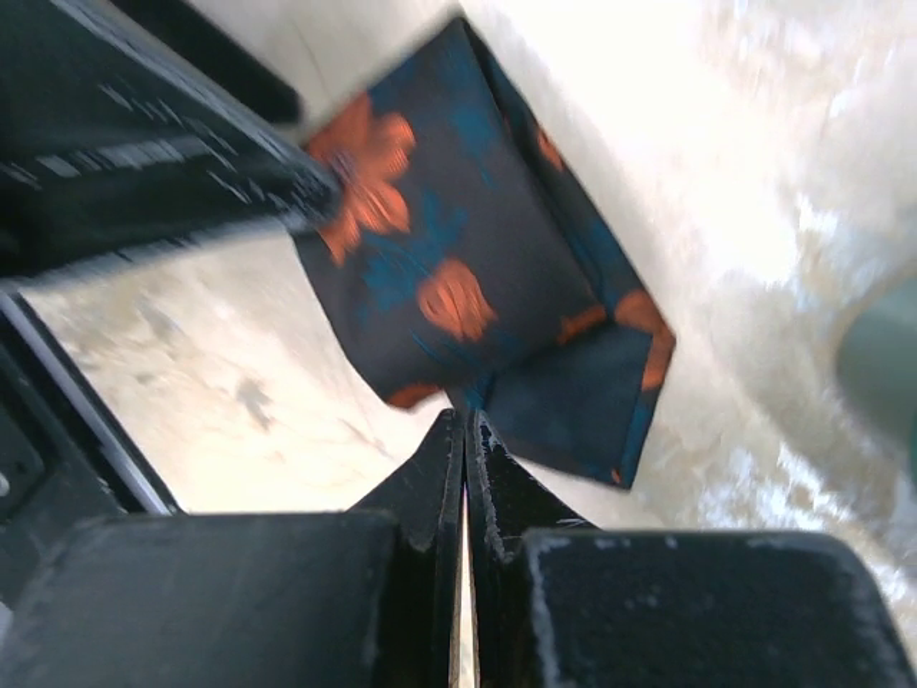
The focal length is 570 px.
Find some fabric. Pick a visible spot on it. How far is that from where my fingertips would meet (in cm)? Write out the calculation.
Where the fingertips would meet: pixel (464, 420), depth ≈ 14.9 cm
Fabric: pixel (469, 273), depth ≈ 14.5 cm
Ahead = object depth − fingertip depth = 14.5 − 14.9 = -0.4 cm
Right of the fingertips ≈ 0.1 cm
Down from the fingertips ≈ -3.8 cm
Distance = √(ahead² + right² + down²) = √((-0.4)² + 0.1² + (-3.8)²) = 3.8 cm
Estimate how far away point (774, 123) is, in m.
0.16
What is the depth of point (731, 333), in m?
0.18
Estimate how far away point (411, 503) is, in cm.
8.5
